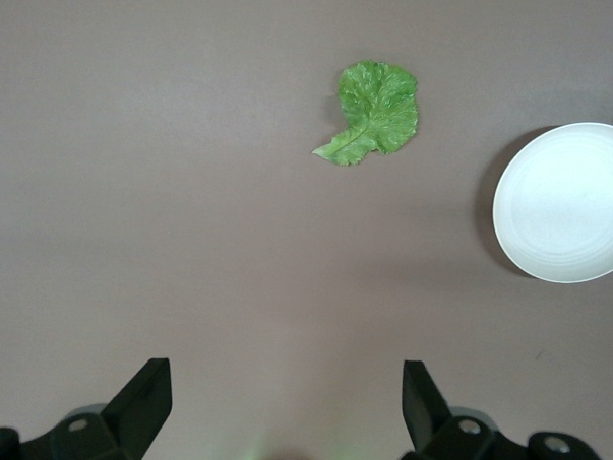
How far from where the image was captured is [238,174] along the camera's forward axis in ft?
1.958

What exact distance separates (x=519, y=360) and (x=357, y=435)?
0.297 meters

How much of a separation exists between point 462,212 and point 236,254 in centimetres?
35.0

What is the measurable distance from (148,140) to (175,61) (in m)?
0.122

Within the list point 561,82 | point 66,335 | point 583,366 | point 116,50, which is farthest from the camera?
point 66,335

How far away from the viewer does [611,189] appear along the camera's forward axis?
0.547 metres

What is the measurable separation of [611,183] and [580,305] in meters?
0.190

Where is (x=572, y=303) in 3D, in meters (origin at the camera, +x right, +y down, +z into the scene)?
(0.412, 0.114, 0.599)

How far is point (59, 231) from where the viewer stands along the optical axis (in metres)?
0.636

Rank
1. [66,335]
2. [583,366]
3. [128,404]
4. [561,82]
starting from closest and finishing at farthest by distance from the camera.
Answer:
1. [128,404]
2. [561,82]
3. [583,366]
4. [66,335]

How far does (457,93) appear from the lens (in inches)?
21.71

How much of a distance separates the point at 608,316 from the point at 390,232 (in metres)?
0.364

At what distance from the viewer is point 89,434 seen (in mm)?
103

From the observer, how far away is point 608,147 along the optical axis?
53.3cm

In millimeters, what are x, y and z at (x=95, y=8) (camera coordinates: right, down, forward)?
(-301, -316, 563)

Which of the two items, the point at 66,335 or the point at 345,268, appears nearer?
the point at 345,268

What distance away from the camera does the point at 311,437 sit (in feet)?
2.226

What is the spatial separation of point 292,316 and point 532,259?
37.2cm

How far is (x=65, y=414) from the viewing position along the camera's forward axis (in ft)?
2.317

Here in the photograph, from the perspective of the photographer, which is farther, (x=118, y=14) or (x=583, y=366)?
(x=583, y=366)

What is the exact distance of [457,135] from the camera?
1.846 feet

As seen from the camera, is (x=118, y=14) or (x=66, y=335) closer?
(x=118, y=14)

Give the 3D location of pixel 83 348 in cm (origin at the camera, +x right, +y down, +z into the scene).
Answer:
(-38.4, 20.5, 67.7)
